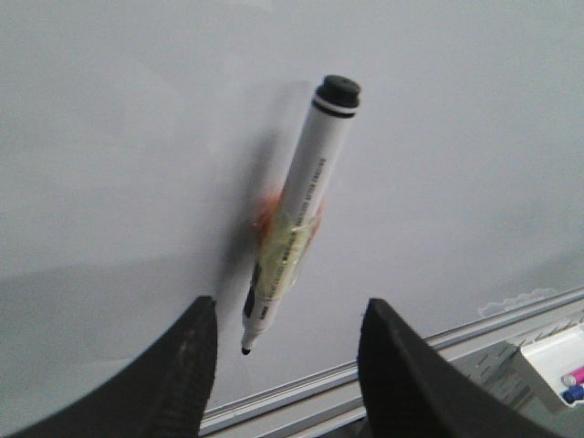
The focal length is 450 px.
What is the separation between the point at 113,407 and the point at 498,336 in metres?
0.51

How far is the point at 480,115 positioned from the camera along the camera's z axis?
218mm

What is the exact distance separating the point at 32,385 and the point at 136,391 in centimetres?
15.2

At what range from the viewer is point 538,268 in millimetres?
412

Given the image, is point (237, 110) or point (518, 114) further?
point (518, 114)

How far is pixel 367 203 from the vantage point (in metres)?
0.22

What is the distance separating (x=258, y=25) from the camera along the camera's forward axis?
13.7 centimetres

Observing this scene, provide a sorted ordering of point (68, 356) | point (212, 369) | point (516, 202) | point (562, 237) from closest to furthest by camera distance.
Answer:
point (212, 369)
point (68, 356)
point (516, 202)
point (562, 237)

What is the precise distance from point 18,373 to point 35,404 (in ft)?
0.09

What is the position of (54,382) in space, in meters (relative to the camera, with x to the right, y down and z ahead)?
(-0.102, 0.078, 0.194)

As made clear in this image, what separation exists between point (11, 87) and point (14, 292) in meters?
0.07

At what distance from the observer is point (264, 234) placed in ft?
0.60

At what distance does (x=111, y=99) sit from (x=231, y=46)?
3.8 cm

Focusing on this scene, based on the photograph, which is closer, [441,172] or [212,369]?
[212,369]

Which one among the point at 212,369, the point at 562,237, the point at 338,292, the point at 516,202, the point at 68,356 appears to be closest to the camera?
the point at 212,369

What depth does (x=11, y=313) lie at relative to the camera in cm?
16.0

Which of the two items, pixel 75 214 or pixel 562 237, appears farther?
pixel 562 237

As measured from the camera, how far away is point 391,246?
0.845 ft

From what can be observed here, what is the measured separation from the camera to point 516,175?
10.82 inches

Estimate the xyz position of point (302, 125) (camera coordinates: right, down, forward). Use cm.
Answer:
(0.4, -2.9, 17.1)

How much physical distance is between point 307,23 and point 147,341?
0.15 m

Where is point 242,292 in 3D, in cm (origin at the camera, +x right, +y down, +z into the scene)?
(-2.5, 4.5, 22.0)

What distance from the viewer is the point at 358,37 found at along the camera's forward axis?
157 mm
